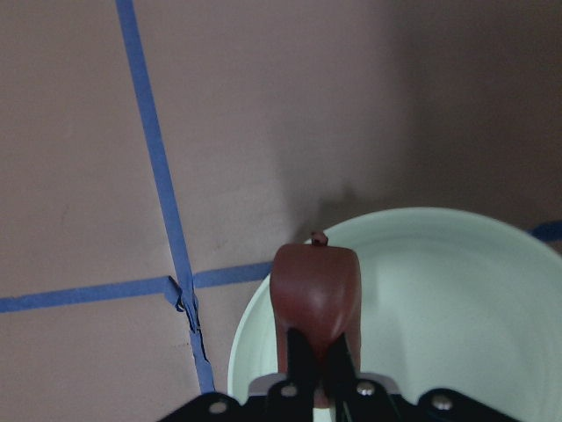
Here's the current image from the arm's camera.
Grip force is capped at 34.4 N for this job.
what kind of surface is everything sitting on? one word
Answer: Table
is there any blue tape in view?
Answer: Yes, there are strips of blue tape in view.
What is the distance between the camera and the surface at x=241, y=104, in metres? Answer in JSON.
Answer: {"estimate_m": 0.25}
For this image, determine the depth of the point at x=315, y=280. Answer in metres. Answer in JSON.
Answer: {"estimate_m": 0.16}
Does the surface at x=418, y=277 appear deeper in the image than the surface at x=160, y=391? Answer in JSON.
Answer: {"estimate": false}
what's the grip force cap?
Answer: 34.4 N
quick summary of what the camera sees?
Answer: A dark gripper is at a reddish-brown object over a pale round dish, on a brownish surface marked with blue lines.
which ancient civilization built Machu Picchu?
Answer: The Inca
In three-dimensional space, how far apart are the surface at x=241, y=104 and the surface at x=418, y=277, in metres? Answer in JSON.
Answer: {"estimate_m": 0.15}
